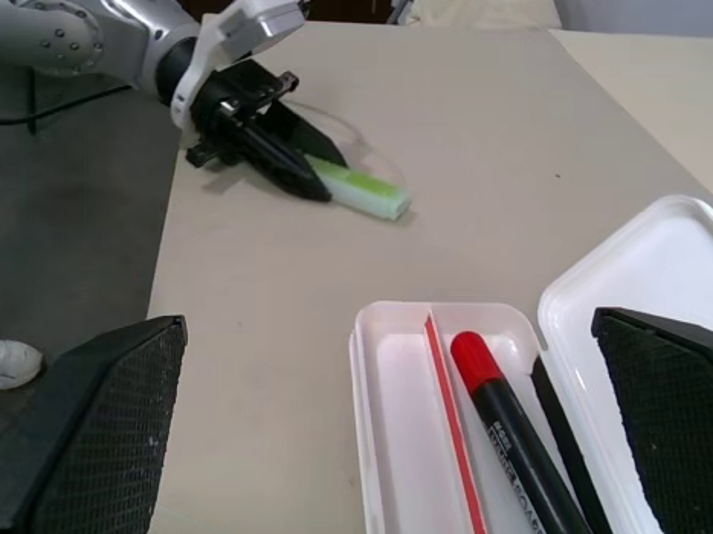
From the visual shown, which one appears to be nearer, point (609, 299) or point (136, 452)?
point (136, 452)

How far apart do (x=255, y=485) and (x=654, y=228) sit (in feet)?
0.65

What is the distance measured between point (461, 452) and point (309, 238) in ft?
0.53

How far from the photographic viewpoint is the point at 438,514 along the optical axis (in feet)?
0.77

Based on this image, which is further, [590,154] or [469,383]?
[590,154]

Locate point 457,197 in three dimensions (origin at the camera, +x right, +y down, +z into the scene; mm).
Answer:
(67, -46, 407)

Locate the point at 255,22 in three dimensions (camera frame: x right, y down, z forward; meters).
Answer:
(-0.057, -0.139, 0.343)

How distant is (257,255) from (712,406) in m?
0.28

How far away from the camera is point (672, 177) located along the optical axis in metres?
0.47

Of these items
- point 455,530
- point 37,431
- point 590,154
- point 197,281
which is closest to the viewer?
point 37,431

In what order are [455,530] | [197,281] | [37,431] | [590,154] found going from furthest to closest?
[590,154] → [197,281] → [455,530] → [37,431]

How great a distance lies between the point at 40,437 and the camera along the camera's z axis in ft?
0.20

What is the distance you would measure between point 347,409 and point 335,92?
32.5cm

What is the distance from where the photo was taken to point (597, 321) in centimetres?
10.4

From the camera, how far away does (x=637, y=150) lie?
0.50 meters

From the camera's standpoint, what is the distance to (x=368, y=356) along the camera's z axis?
0.29m

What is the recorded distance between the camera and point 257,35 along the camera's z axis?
0.35 m

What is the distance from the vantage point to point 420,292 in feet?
1.08

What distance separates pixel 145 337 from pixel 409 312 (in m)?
0.23

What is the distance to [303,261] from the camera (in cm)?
33.9

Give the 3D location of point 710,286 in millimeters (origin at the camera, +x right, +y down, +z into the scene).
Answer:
(138, 8, 236)

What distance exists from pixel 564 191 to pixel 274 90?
212 millimetres

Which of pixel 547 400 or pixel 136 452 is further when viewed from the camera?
pixel 547 400
